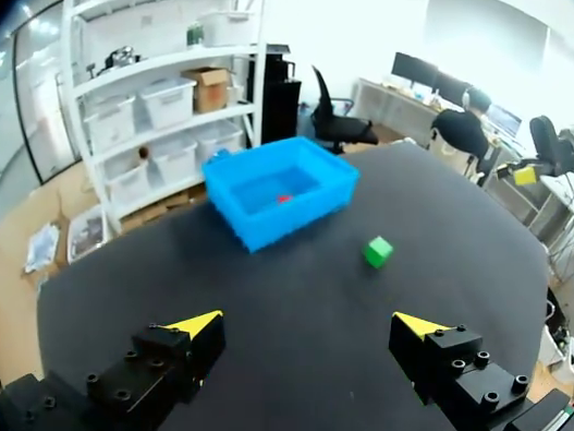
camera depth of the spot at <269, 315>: 26 cm
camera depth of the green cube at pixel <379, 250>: 32 cm
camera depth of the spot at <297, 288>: 29 cm
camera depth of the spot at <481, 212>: 47 cm
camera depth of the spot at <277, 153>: 45 cm
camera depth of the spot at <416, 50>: 214 cm
